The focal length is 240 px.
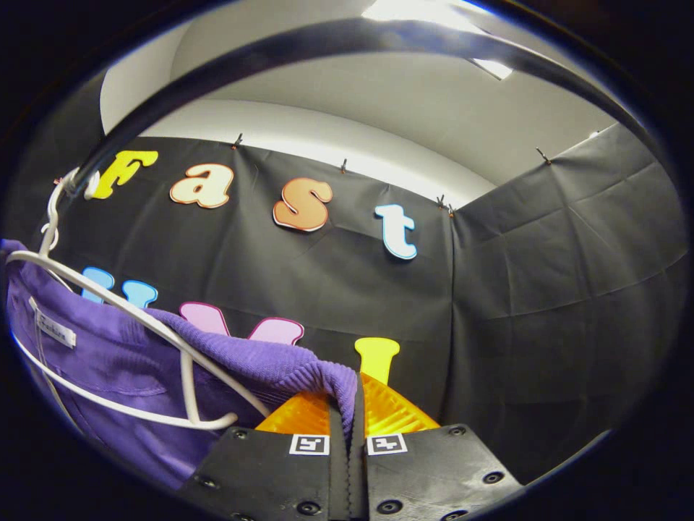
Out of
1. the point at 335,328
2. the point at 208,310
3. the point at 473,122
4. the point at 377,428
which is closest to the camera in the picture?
the point at 377,428

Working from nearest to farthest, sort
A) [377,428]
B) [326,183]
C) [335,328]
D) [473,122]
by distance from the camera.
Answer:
[377,428], [335,328], [326,183], [473,122]

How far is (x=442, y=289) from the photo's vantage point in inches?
33.14

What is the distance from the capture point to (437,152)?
1967 mm

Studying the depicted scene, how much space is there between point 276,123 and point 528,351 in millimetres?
1990

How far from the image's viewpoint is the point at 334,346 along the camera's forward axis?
602 millimetres

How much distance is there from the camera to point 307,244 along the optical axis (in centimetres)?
71.9

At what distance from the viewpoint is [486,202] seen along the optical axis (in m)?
0.944

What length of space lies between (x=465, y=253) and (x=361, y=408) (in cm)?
99.4

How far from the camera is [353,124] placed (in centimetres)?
167.4

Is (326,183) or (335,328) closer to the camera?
(335,328)

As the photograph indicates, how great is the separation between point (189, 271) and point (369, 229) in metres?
0.624

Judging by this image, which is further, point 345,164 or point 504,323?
point 345,164

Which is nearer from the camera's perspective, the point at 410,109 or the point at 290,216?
the point at 290,216

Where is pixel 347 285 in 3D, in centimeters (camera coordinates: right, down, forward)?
(0.1, 8.7, 70.3)

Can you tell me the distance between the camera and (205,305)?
0.518 m

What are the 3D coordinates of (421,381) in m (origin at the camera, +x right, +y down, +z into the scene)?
(0.247, 0.452, 0.640)

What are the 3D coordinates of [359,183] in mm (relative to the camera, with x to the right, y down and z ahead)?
(55, -378, 948)

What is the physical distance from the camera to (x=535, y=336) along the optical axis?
0.505 metres

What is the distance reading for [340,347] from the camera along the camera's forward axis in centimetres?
60.8

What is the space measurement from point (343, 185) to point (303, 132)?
0.881 metres

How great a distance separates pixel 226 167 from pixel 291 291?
59.9 centimetres

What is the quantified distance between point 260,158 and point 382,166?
93.8 cm
